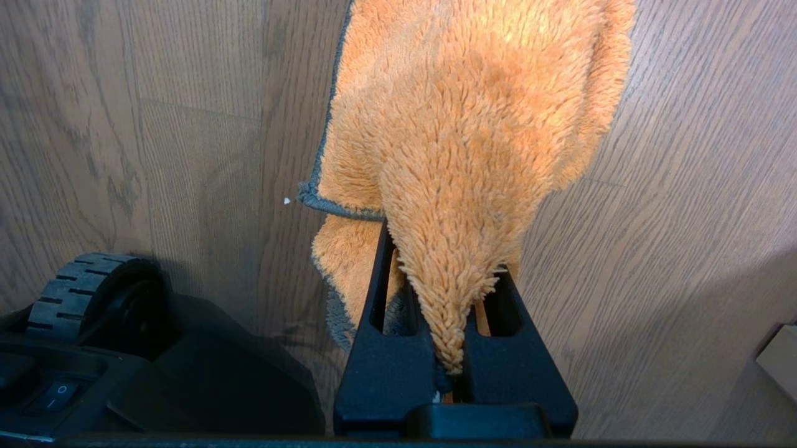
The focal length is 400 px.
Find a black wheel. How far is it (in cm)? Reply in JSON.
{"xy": [78, 293], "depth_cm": 37.3}
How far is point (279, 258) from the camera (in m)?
0.462
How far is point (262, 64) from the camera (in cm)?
37.3
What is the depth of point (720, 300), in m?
0.430
